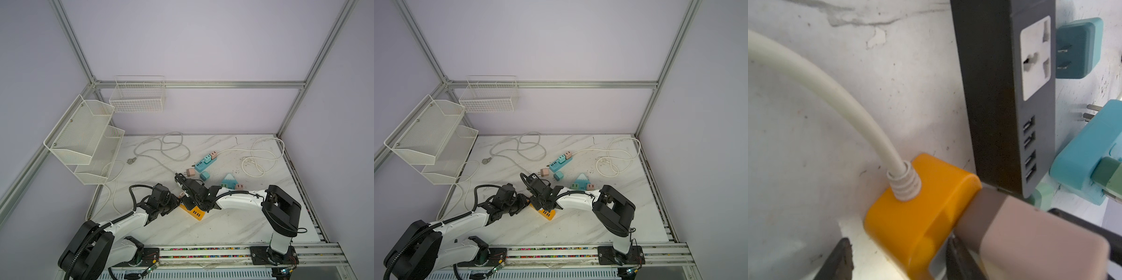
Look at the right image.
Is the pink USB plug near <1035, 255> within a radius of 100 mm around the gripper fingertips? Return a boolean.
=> True
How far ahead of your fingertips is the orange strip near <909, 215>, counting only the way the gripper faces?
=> 0.006 m in the pointing direction.
